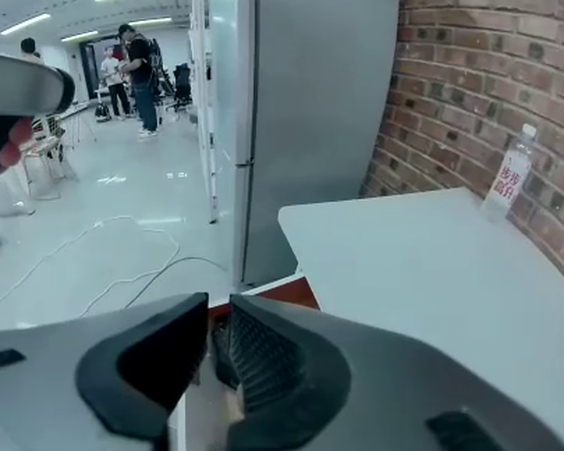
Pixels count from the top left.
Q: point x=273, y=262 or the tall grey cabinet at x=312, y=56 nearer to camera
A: The tall grey cabinet at x=312, y=56 is the nearer one.
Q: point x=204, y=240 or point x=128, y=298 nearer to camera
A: Point x=128, y=298 is the nearer one.
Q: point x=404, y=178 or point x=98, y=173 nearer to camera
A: Point x=404, y=178 is the nearer one.
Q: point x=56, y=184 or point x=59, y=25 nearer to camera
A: Point x=56, y=184 is the nearer one.
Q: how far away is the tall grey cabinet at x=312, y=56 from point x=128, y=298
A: ~47.3 in
